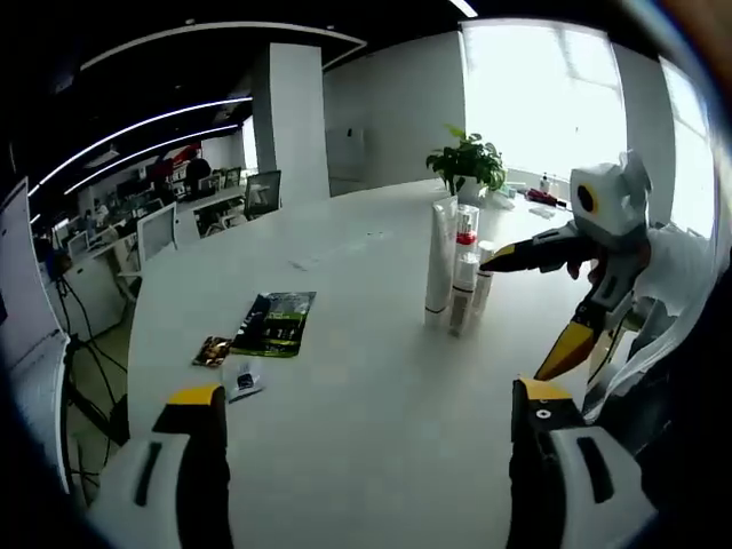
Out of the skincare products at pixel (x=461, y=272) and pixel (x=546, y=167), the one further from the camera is pixel (x=546, y=167).
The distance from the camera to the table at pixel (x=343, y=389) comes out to 260 millimetres.
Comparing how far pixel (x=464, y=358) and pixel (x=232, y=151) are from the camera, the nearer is pixel (x=464, y=358).
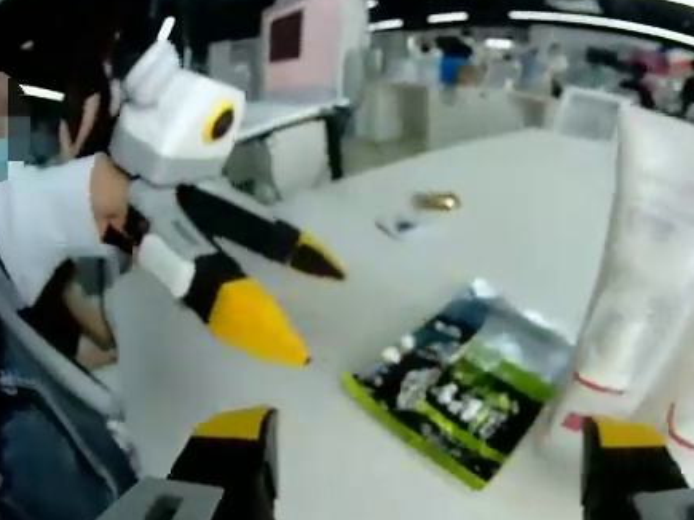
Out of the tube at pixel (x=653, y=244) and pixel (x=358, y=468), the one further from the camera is pixel (x=358, y=468).
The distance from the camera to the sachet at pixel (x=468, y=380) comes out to 212 millimetres.
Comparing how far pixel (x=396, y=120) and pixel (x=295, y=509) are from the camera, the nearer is pixel (x=295, y=509).
